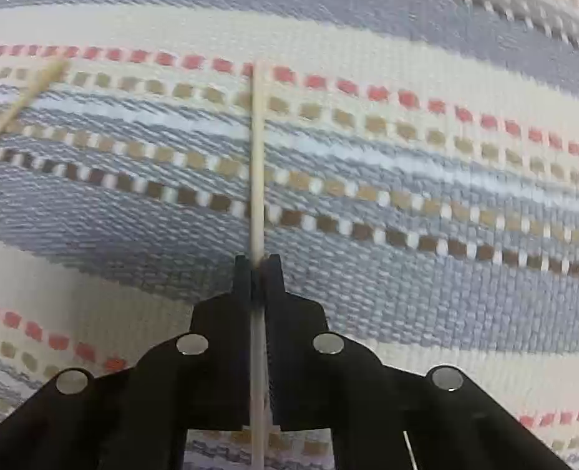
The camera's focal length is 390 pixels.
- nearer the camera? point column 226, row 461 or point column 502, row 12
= point column 226, row 461
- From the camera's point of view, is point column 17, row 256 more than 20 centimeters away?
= nope
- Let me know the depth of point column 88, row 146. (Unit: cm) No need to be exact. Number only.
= 14
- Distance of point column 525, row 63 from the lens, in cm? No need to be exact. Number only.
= 15
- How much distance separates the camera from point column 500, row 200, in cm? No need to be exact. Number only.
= 14
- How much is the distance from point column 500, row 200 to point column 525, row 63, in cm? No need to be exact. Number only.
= 8
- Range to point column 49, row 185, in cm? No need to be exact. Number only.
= 14
